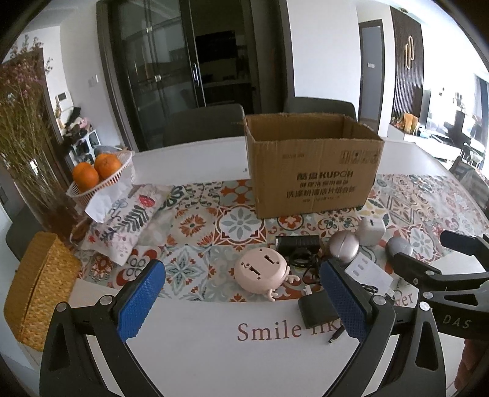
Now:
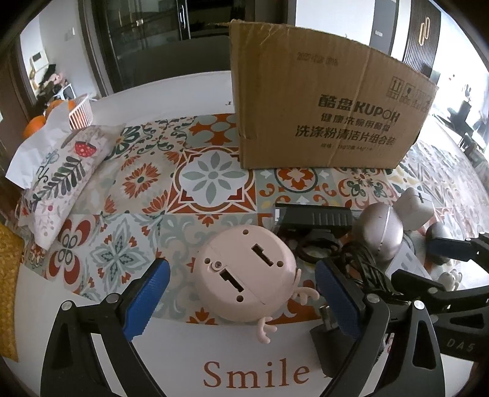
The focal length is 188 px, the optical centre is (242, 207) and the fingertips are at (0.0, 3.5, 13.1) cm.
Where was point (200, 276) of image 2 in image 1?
[238, 270]
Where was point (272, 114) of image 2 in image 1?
[272, 188]
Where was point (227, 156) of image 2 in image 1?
[247, 211]
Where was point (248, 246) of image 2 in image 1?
[262, 256]
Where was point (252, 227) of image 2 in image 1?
[264, 248]
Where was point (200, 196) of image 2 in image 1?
[233, 235]
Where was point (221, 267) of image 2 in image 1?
[249, 265]
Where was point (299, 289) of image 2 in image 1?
[289, 276]
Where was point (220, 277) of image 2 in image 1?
[249, 269]
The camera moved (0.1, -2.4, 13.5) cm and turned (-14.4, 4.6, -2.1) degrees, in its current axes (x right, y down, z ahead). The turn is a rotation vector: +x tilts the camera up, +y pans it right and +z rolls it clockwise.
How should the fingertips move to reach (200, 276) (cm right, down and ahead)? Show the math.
Same point in image 1: (238, 270)
Lens distortion: small
With the camera's turn undone = (238, 270) rotated by (14.4, -4.6, 2.1) degrees = (222, 220)
Shift in y = 220 − 276 = -56 px
Pixels from centre = 220 − 207 = 13 px
Depth = (focal length × move down − pixels from centre × move ahead) / shift = (188 × (-2.4) − 13 × 13.5) / (-56) = (-451.2 − 175.5) / (-56) = -626.7 / (-56) = 11.2 cm
Right of the camera ≈ -2.7 cm
Down from the camera ≈ 4.4 cm
From the fingertips = (right, down, depth) − fingertips = (-2.7, 4.4, 11.2) − (0.0, 3.5, 13.1) = (-2.7, 0.9, -1.9) cm
Between the fingers? maybe
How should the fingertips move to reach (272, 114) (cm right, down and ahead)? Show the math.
Same point in image 1: (272, 188)
Lens distortion: too large to triangulate
Depth by eye ≈ 14.2 cm
Right of the camera ≈ 2.5 cm
Down from the camera ≈ -7.8 cm
From the fingertips = (right, down, depth) − fingertips = (2.5, -7.8, 14.2) − (0.0, 3.5, 13.1) = (2.5, -11.3, 1.1) cm
Between the fingers? no
